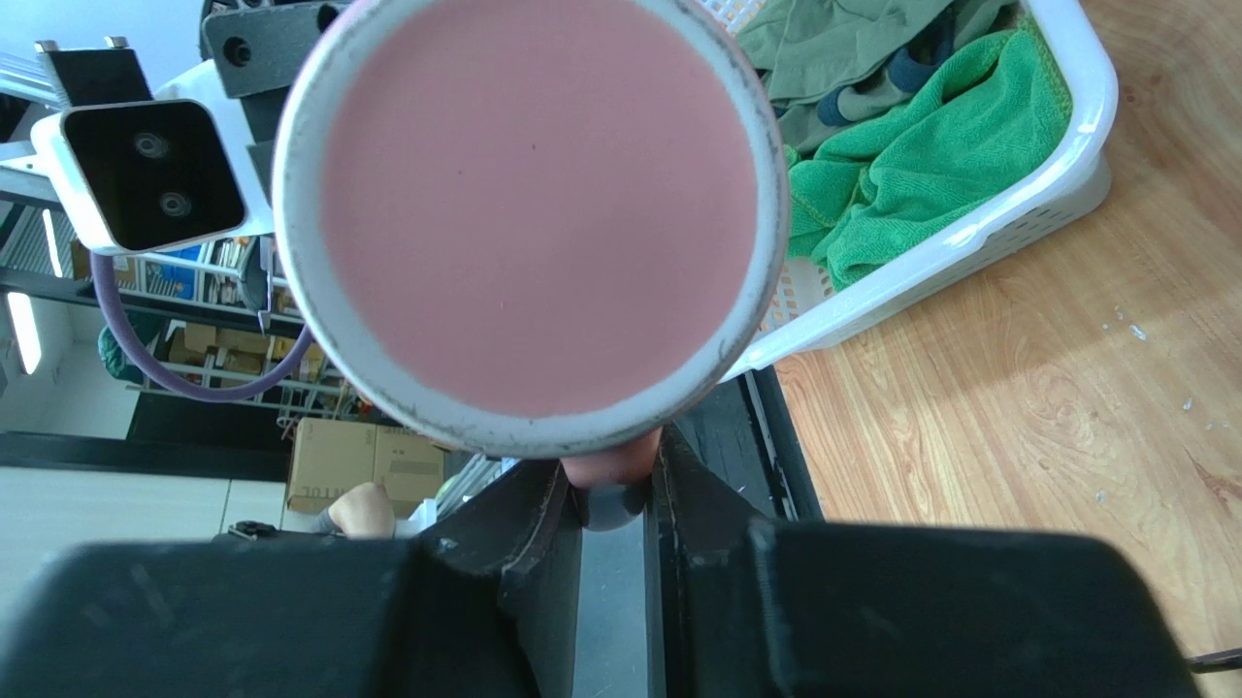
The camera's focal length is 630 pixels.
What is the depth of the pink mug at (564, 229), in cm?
7.4
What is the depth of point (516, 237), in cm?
7.1
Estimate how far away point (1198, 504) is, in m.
0.263
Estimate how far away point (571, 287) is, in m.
0.073
